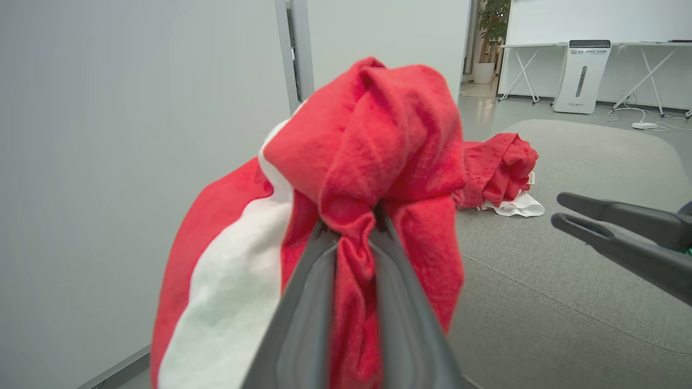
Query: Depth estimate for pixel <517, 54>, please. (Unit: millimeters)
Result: I'd say 3365 mm.
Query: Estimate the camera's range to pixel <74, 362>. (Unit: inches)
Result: That's 18.2 in.
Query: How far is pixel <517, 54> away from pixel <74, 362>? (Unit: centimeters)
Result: My estimate is 450.0 cm.
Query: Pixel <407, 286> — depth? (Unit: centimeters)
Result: It's roughly 6.4 cm from the lens.
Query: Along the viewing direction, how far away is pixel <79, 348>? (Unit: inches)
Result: Estimated at 18.2 in.
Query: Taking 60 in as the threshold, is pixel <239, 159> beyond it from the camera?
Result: nope
